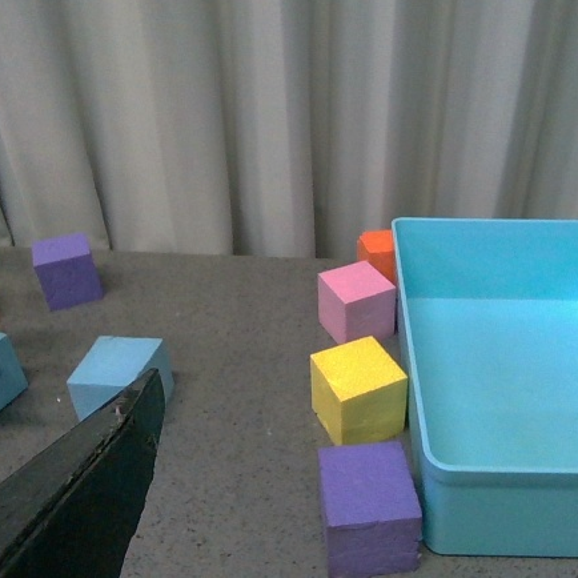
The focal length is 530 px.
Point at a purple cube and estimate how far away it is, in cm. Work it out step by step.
Pixel: (64, 265)
Opposite edges: (57, 237), (75, 304)
Apparent span = sqrt((75 - 57)**2 + (304 - 237)**2) = 69 px
Actual span ~ 8.1 cm
Depth = focal length * actual span / apparent span = 530 * 8.1 / 69 = 62.2 cm
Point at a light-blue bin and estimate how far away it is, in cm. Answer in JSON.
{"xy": [517, 314], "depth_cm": 59.2}
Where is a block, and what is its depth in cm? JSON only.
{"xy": [360, 388], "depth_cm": 40.3}
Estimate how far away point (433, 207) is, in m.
0.74
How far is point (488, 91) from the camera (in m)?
0.61
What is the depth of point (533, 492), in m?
0.31
